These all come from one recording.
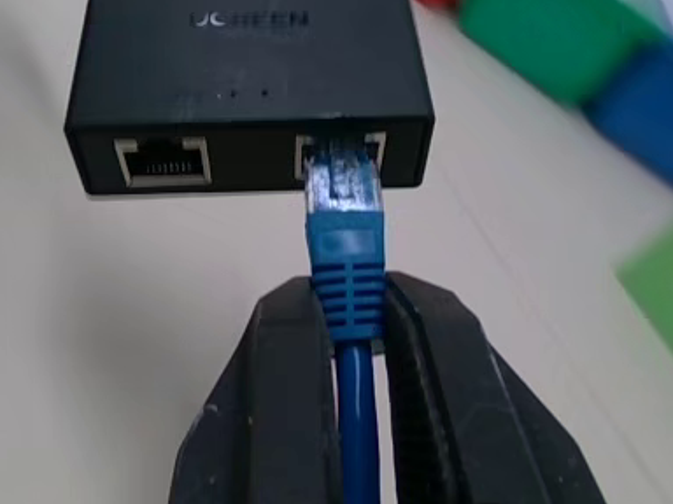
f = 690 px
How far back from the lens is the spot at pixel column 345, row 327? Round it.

9 centimetres.

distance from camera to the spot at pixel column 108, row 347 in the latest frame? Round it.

17 centimetres.

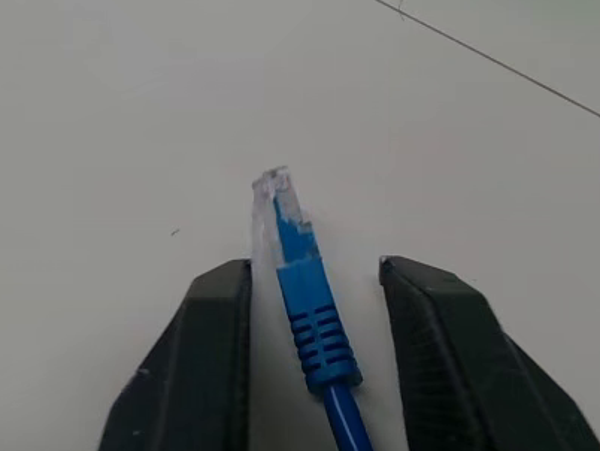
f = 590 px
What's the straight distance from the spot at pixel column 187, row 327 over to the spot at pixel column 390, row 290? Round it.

3 centimetres.

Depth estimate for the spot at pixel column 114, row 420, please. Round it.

6 centimetres.

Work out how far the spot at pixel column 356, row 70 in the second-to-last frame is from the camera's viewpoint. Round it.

11 centimetres.

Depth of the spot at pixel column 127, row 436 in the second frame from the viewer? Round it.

6 centimetres.

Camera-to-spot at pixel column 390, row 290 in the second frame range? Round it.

9 centimetres.

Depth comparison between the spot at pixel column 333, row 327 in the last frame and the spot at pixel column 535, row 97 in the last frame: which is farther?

The spot at pixel column 535, row 97 in the last frame.

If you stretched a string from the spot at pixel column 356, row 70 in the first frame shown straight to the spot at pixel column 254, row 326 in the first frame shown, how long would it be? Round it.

5 centimetres.

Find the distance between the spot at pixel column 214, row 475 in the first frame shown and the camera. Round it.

6 centimetres.

